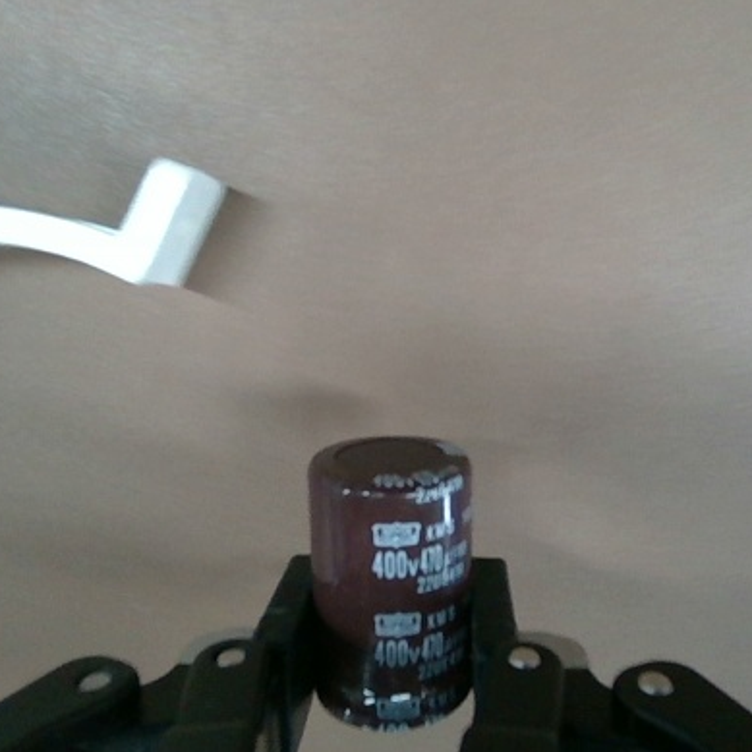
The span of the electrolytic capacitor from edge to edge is 3 cm.
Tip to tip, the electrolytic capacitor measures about 5 cm.
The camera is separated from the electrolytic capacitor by 13 cm.
